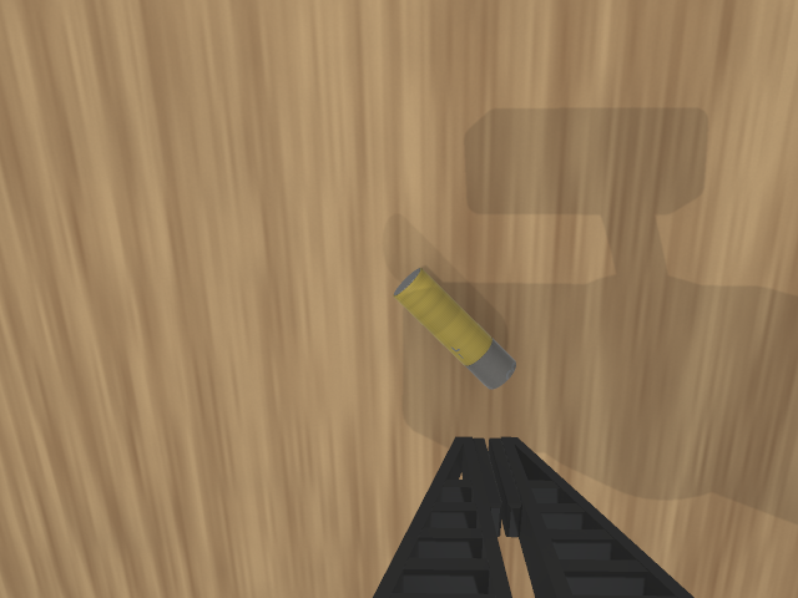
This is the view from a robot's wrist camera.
The distance from the fingertips to the battery at [455, 329] is 3 inches.
The distance from the fingertips to the surface at [777, 495] is 7 inches.
The distance from the fingertips to the surface at [178, 247] is 5 inches.
The distance from the fingertips to the surface at [90, 593] is 9 inches.
